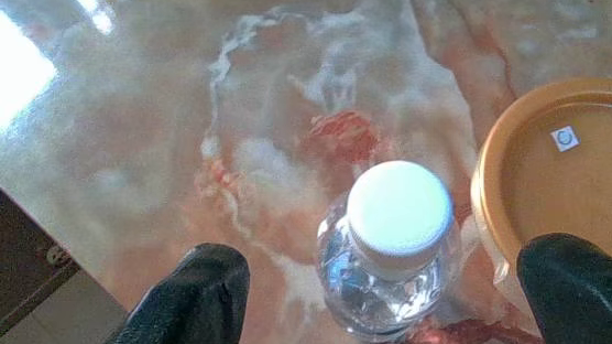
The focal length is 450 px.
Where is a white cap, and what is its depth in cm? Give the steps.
Location: (400, 204)
Edge pixels: (375, 165), (425, 264)
Apparent span = √((425 − 375)² + (264 − 165)²) = 111 px
Real span ≈ 3.2 cm
Depth = focal length × real span / apparent span = 450 × 3.2 / 111 = 13.0 cm
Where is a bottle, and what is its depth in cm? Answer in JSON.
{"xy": [388, 235], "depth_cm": 12.4}
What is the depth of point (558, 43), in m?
0.317
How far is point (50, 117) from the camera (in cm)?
29.1
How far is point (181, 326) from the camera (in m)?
0.068
